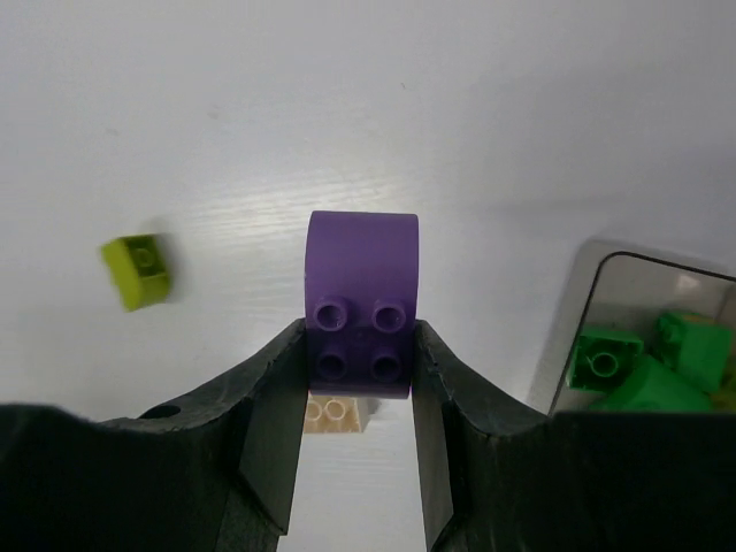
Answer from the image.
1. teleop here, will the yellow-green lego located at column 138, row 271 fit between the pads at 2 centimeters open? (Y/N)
N
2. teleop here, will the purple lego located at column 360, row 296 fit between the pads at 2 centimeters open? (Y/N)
N
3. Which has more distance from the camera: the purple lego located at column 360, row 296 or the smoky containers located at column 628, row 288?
The smoky containers
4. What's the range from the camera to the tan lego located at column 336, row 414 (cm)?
27.9 centimeters
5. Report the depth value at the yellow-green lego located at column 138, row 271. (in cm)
29.3 centimeters
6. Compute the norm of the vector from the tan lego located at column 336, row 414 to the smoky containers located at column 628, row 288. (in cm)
18.4 centimeters
